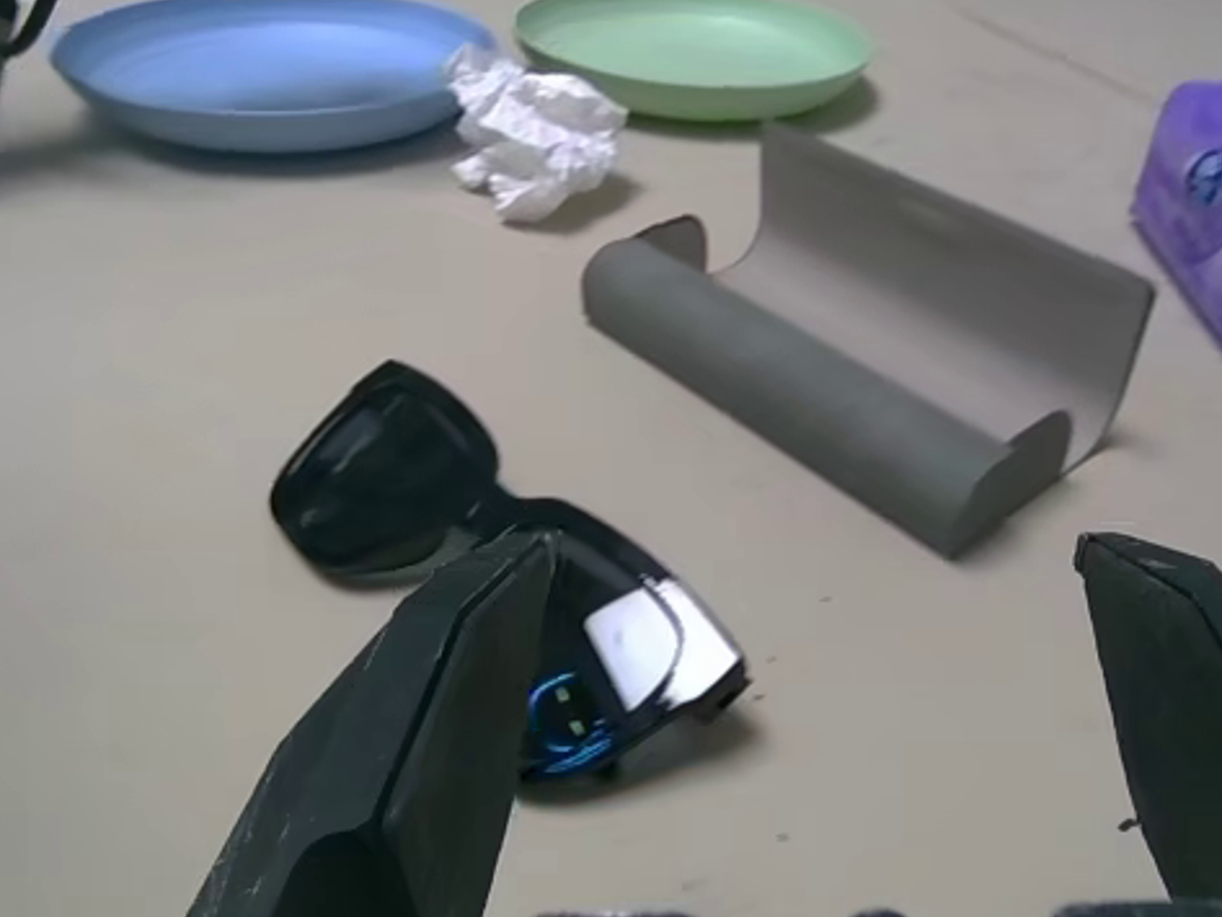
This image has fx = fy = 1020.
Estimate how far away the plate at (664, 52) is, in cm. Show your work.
Physical span ≈ 18.2 cm
Opposite edges: (528, 52), (869, 52)
Span in pixels = 869 − 528 = 341 px
Distance = focal length × physical span ÷ span in pixels = 1020 × 18.2 ÷ 341 = 54.4 cm
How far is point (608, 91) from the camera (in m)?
0.477
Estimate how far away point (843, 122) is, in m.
0.514
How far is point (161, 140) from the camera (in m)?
0.418
